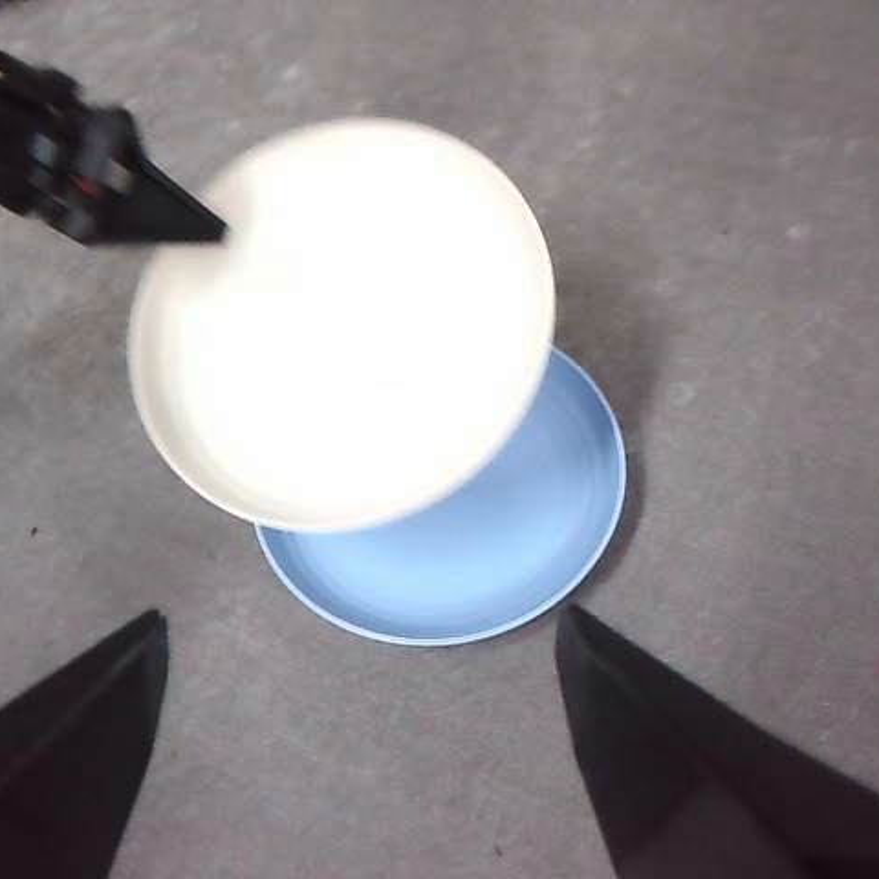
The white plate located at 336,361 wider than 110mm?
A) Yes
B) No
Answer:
A
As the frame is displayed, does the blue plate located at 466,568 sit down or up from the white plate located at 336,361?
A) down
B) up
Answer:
A
